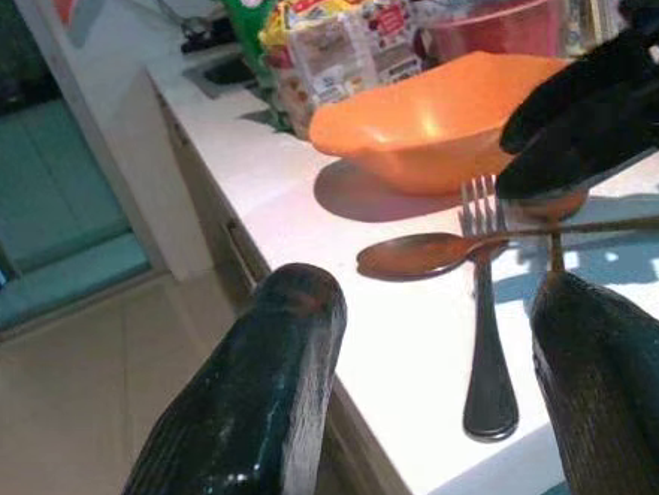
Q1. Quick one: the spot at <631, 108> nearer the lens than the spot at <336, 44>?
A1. Yes

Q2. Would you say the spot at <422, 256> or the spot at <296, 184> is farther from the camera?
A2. spot at <296, 184>

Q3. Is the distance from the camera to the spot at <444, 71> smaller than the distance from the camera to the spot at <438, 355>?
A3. No

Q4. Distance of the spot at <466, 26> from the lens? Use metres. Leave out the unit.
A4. 0.522

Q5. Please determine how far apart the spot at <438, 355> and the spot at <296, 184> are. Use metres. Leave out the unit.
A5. 0.280

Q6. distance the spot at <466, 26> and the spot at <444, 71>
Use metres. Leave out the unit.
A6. 0.056

